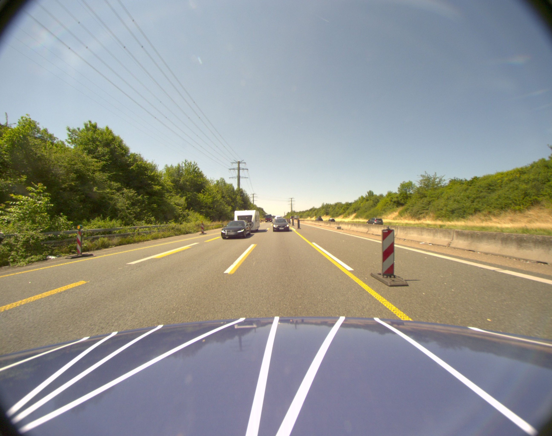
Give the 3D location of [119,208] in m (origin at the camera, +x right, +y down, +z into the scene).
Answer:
(-14.02, -1.07, 17.22)

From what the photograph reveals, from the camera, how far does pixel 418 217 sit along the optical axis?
39251 mm

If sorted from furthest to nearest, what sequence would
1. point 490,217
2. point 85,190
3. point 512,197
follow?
point 490,217 > point 512,197 > point 85,190

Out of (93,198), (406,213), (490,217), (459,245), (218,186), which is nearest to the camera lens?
(459,245)

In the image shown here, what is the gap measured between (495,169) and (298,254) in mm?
41984

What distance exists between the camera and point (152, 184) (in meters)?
24.2

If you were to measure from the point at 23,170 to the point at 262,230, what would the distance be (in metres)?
19.1

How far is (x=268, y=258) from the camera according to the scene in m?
7.86

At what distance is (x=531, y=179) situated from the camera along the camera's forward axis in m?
24.8

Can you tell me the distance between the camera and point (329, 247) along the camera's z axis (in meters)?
10.1

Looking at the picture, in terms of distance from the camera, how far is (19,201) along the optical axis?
9799 mm

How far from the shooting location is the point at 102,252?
11.0 m

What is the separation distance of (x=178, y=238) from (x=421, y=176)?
50909 millimetres

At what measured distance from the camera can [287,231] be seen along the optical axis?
2224 cm

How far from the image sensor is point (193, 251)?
33.2 ft

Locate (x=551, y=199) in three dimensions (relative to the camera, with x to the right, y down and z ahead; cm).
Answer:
(3198, -239, 2260)

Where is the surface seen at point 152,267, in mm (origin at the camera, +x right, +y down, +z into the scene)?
(-4497, 1719, 6974)

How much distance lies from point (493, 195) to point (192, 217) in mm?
44533

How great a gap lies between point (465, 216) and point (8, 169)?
162 feet

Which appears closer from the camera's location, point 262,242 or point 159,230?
point 262,242

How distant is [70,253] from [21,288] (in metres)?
6.13

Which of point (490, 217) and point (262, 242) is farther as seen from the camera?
point (490, 217)

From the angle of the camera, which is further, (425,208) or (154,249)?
(425,208)
